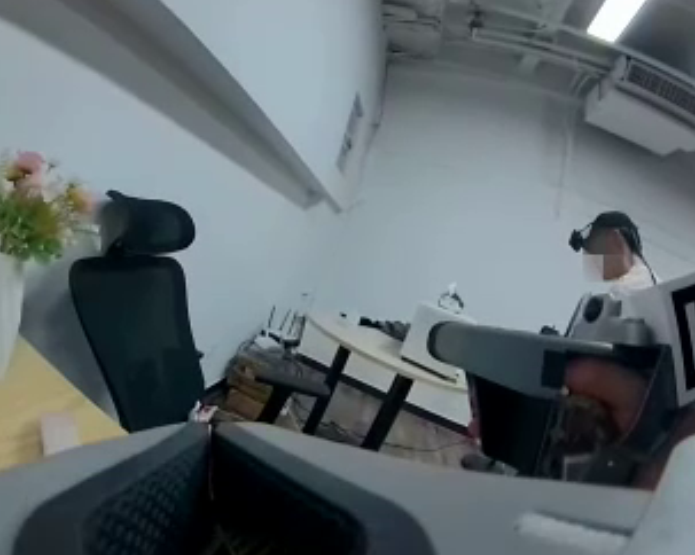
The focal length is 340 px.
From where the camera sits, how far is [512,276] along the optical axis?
126.45 inches

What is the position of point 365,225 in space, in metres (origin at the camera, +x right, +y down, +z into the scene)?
(0.182, -0.483, 3.371)

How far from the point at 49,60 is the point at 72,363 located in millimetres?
839

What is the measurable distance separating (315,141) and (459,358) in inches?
69.87

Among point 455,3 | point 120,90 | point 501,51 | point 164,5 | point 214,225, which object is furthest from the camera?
point 501,51

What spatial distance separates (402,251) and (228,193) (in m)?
2.181

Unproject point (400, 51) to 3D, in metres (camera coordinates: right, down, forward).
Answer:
(0.655, -2.188, 3.213)

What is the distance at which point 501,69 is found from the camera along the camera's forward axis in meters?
3.191

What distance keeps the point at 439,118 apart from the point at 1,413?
3712 mm

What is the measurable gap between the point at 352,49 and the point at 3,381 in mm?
2385

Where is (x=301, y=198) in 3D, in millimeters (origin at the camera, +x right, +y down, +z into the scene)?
(-300, -551, 2391)

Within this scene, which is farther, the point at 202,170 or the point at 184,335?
the point at 202,170

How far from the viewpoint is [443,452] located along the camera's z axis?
2702 mm

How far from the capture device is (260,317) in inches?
95.09

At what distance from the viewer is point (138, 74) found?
69.3cm

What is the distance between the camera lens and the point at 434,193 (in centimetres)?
330.2

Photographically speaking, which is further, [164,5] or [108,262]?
[108,262]

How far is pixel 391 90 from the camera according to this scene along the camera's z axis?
3350mm

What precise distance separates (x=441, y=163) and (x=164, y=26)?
9.854 feet

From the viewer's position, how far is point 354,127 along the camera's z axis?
2.622 m

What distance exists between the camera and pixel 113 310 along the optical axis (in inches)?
27.03

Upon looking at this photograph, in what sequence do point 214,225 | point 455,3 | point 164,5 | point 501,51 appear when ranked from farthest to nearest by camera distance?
1. point 501,51
2. point 455,3
3. point 214,225
4. point 164,5

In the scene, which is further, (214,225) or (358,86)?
(358,86)
